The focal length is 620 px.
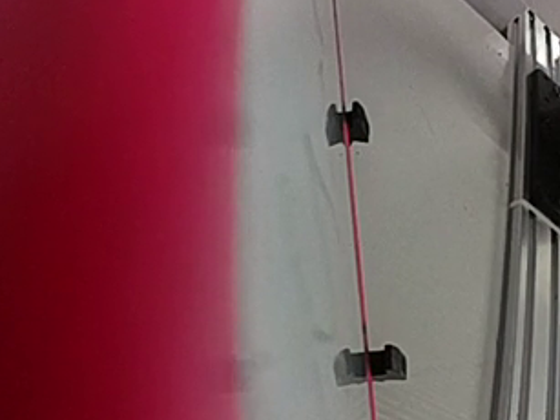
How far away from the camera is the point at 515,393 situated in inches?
14.54

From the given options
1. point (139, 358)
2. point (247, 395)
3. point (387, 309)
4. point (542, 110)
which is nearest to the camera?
point (139, 358)

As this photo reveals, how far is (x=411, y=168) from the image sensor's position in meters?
0.434

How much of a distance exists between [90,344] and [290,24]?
0.867 ft

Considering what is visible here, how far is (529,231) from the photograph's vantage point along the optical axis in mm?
468

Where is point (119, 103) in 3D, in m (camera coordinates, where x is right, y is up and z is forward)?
(-0.078, 0.052, 0.293)

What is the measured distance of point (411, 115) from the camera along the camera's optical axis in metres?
0.465

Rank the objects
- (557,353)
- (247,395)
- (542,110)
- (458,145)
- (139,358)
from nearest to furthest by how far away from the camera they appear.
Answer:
(139,358) < (247,395) < (557,353) < (458,145) < (542,110)

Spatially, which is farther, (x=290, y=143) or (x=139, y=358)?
(x=290, y=143)

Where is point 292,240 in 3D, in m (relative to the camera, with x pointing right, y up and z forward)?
(0.007, -0.016, 0.332)

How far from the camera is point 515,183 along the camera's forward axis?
50.0cm

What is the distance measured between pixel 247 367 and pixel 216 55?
0.176 m

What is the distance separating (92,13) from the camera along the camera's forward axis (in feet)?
1.002

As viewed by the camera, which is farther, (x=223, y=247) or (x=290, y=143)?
(x=290, y=143)

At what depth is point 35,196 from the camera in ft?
0.838

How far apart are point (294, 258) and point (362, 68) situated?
19.2cm

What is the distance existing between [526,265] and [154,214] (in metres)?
0.295

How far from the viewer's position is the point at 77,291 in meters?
0.247

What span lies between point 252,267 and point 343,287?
0.211 ft

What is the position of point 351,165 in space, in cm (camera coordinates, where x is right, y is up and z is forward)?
(4.5, 2.9, 39.7)

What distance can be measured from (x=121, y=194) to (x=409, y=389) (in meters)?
0.193

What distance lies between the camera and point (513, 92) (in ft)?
1.917

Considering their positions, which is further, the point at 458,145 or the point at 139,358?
the point at 458,145
